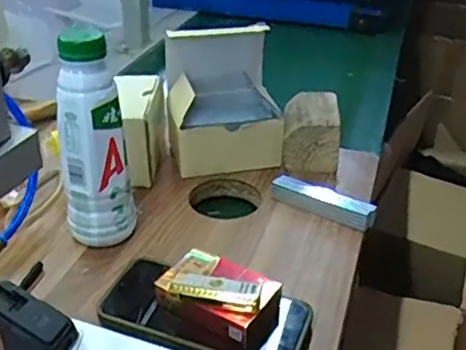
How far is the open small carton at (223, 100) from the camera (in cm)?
67.7
